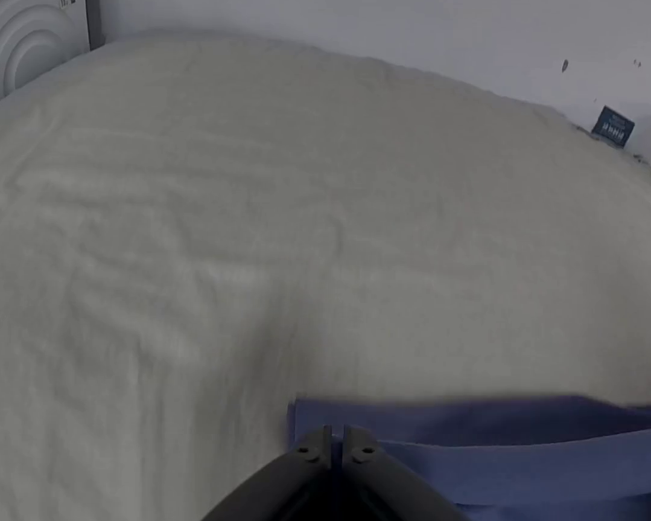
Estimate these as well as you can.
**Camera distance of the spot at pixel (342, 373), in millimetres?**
It's 230 mm away.

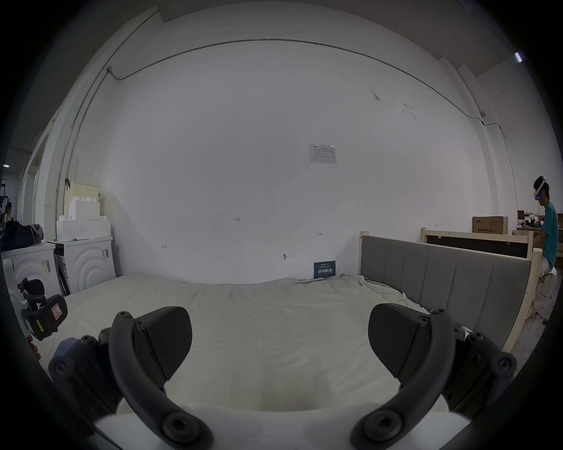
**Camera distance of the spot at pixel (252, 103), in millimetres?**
It's 1181 mm away.

